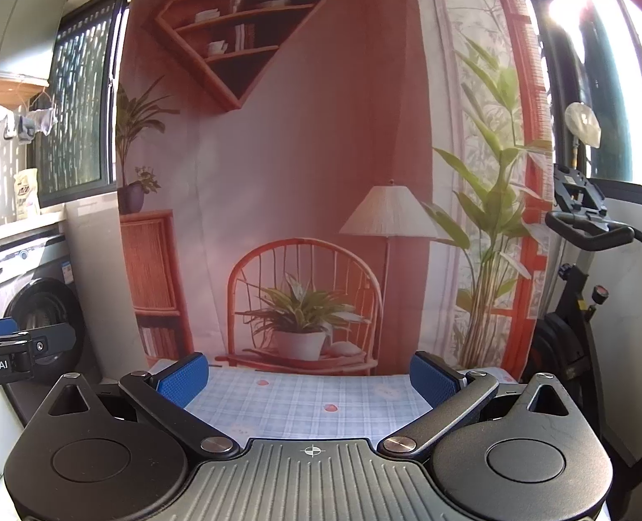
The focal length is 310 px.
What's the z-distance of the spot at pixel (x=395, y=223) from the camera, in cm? 73.2cm
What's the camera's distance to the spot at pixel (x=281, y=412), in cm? 58.9cm
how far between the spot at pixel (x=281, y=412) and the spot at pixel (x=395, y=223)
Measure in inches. 19.8in
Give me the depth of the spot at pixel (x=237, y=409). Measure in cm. 59.1cm
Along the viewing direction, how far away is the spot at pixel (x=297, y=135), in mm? 694mm
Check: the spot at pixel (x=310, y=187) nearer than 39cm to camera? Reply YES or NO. NO
